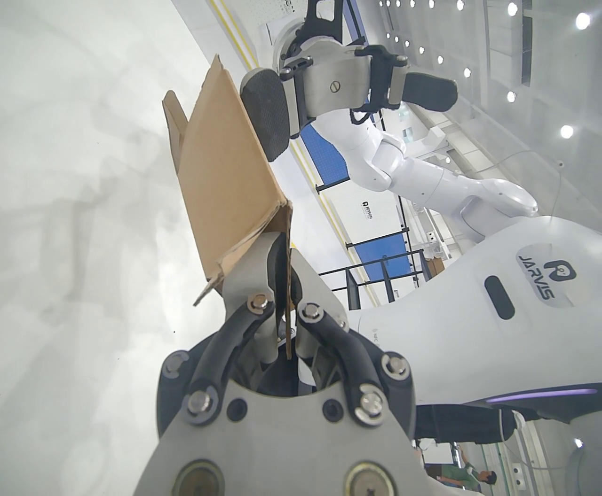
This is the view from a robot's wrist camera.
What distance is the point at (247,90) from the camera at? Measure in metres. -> 0.140 metres
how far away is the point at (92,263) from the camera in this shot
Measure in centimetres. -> 21.7 centimetres
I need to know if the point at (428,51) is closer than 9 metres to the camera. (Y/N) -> Y
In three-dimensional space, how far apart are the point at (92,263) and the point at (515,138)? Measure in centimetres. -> 584.2 centimetres
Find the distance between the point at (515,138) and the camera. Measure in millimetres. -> 3671 millimetres
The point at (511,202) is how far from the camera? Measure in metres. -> 0.418 metres
